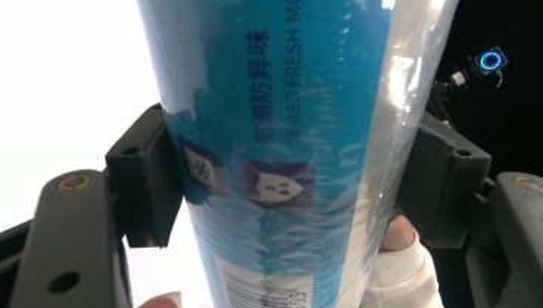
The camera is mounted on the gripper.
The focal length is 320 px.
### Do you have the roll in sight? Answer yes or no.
Yes

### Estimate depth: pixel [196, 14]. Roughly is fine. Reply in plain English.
The range from the camera to pixel [196, 14] is 5 cm.

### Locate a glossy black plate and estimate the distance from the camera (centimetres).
I can't answer that: there isn't a glossy black plate in the photo.

